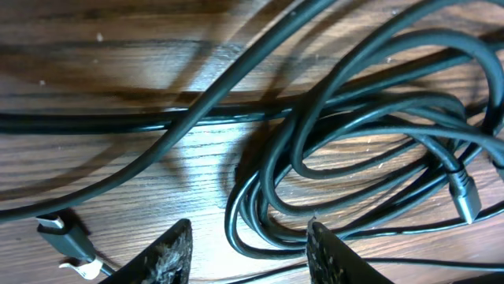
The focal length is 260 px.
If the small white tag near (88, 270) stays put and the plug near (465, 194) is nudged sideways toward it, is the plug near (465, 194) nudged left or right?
Left.
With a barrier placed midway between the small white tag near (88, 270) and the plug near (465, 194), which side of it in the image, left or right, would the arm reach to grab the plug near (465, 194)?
Right.
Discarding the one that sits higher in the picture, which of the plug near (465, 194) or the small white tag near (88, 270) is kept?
The small white tag.
